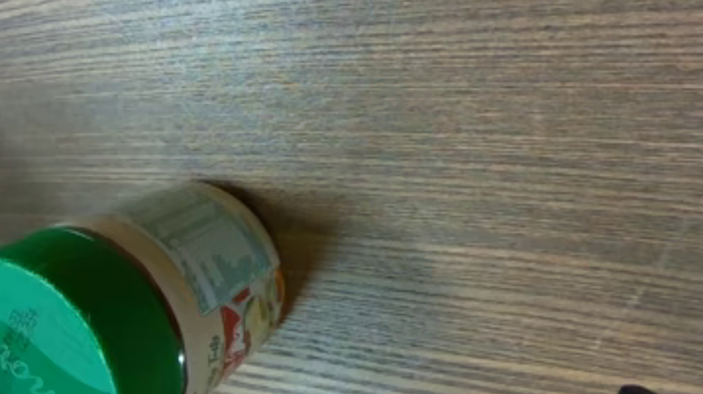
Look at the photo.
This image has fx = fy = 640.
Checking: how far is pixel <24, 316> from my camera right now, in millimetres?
~148 mm
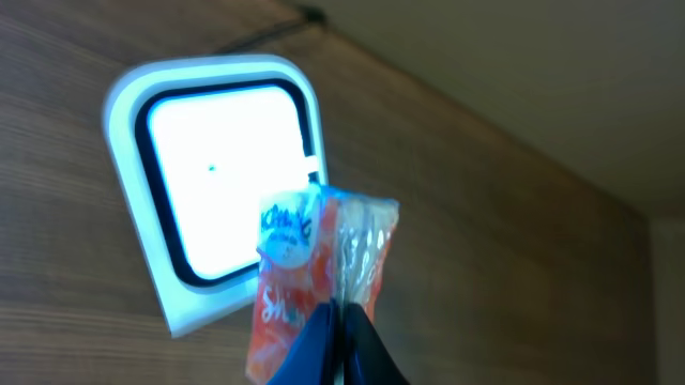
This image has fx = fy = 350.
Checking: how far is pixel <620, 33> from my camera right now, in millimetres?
~231 mm
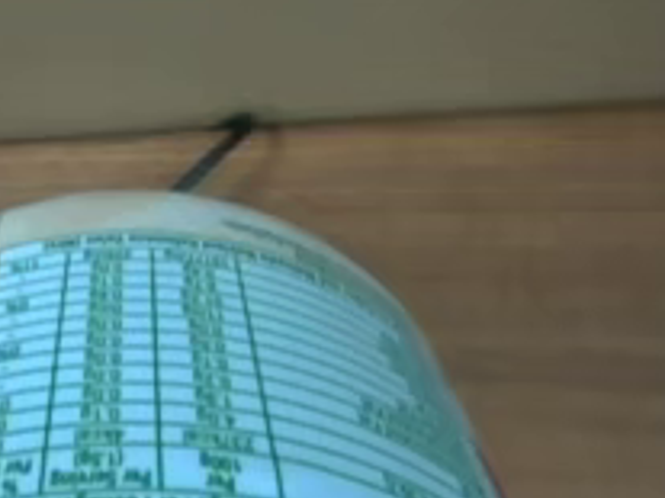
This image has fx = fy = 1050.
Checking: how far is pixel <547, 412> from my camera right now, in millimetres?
~367 mm
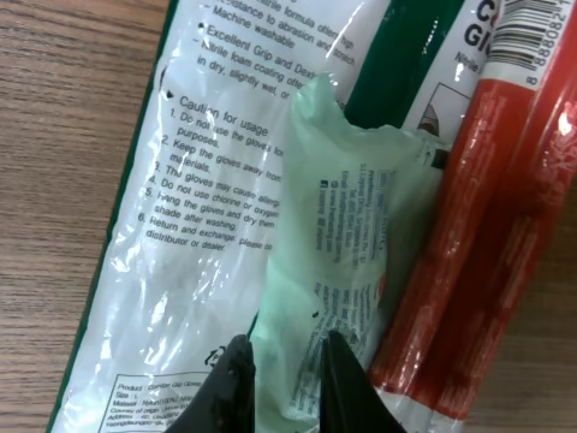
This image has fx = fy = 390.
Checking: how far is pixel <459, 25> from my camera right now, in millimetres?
~110 mm
